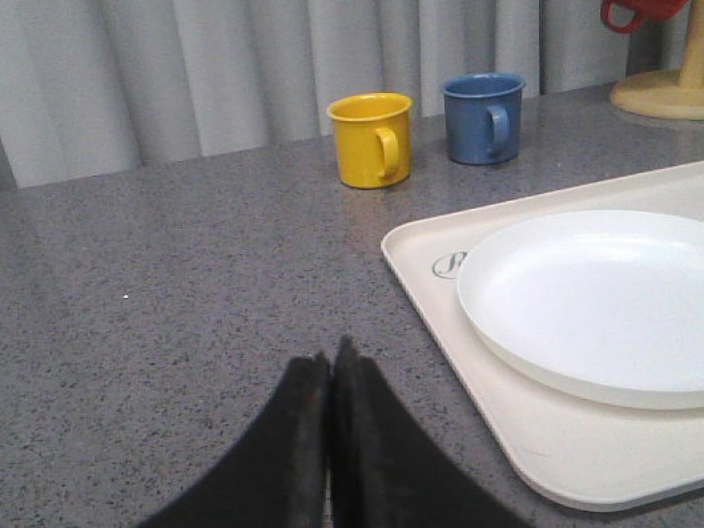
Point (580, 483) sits 11.3 inches from the camera.
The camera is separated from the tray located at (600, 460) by 11.6 inches.
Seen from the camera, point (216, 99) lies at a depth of 27.9 inches.
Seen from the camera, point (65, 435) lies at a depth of 13.7 inches.
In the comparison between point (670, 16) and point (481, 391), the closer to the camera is point (481, 391).
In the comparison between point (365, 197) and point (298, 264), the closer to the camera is point (298, 264).
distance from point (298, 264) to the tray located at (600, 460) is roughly 10.2 inches
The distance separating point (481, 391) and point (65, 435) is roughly 8.6 inches.
